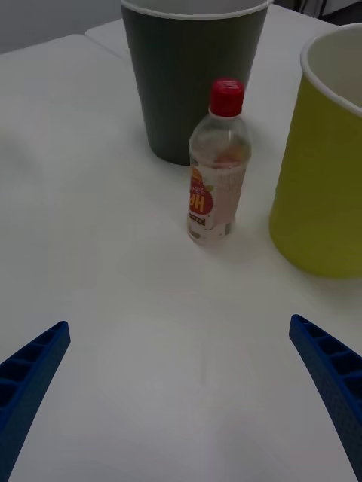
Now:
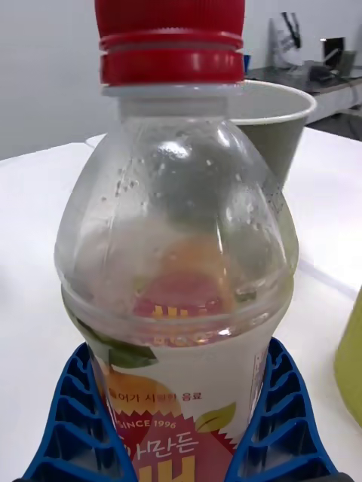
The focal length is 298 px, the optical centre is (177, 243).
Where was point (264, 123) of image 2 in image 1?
[221, 18]
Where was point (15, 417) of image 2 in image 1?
[52, 234]
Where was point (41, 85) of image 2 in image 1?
out of view
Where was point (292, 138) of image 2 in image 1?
[248, 31]
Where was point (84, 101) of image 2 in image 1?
out of view
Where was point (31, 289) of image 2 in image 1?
[52, 162]
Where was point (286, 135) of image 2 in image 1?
[241, 29]
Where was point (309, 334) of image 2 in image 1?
[258, 196]
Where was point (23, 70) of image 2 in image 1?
out of view
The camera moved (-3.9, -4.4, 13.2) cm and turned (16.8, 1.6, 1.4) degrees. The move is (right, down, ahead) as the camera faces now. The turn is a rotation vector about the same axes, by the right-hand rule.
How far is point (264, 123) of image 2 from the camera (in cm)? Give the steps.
In image 1: (221, 18)
Lens distortion: too large to triangulate
Depth by eye ≈ 24.7 cm
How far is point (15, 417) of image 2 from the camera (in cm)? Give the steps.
In image 1: (52, 234)
Lens distortion: too large to triangulate
Depth by eye ≈ 26.1 cm
